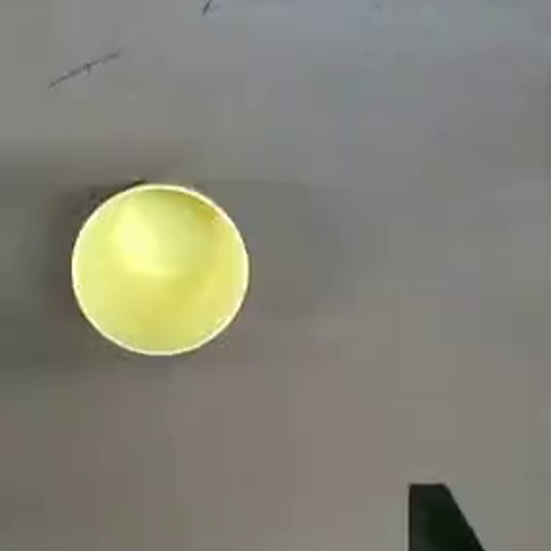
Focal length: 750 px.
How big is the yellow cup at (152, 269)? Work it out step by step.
Real size ≈ 7.8 cm
Opposite edges: (70, 269), (249, 269)
Size in the image = 249 - 70 = 179 px
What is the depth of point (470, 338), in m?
0.426
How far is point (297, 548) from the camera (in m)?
0.450
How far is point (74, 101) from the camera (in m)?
0.389
